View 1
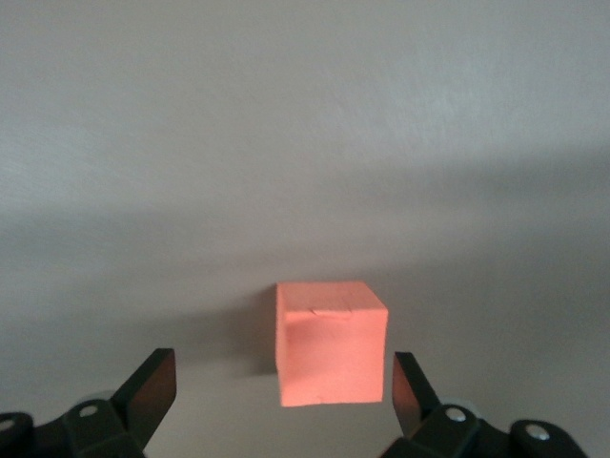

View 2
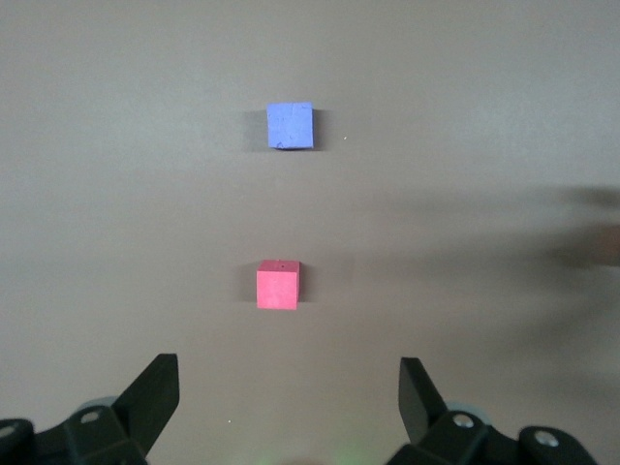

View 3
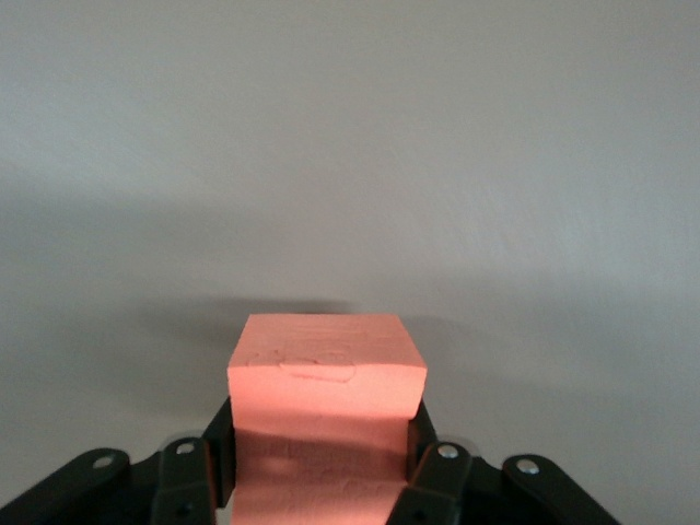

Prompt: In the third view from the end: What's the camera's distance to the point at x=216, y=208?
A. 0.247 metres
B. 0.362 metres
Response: A. 0.247 metres

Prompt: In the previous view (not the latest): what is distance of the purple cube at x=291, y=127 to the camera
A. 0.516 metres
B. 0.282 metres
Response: A. 0.516 metres

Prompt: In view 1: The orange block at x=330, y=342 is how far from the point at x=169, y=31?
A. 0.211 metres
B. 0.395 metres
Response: A. 0.211 metres

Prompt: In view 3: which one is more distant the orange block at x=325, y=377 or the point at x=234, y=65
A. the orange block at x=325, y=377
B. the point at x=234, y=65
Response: B. the point at x=234, y=65

